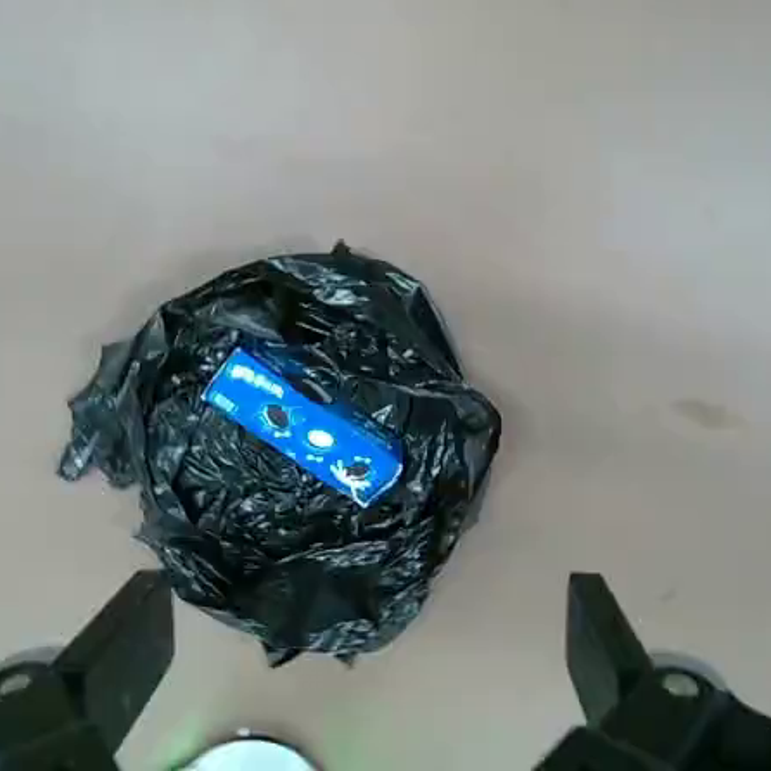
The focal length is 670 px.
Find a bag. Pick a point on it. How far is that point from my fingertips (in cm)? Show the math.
Where the fingertips would meet: at (373, 583), depth ~ 15.6 cm
Bag: at (273, 547), depth ~ 65.4 cm
Forward = object depth - fingertip depth = 65.4 - 15.6 = 49.8 cm
Right of the fingertips ~ -12.4 cm
Down from the fingertips ~ 12.6 cm
Straight-line distance = sqrt(forward**2 + right**2 + down**2) = sqrt(49.8**2 + (-12.4)**2 + 12.6**2) = 52.8 cm
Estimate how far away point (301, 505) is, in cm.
64.5
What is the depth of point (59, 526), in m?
0.645
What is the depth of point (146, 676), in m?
0.128
